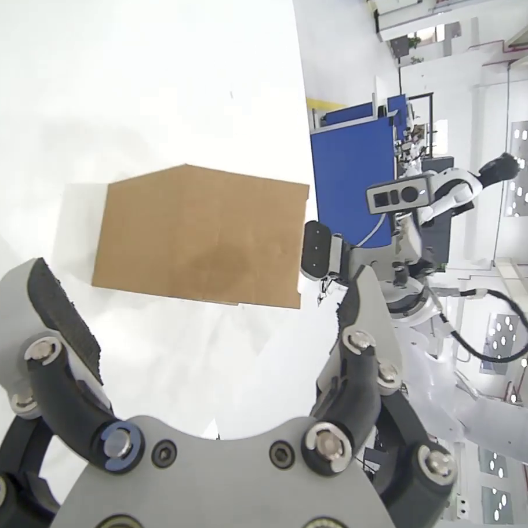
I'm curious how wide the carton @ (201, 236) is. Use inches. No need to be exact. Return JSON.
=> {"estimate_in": 3}
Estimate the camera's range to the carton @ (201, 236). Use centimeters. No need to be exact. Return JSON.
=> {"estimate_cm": 16}
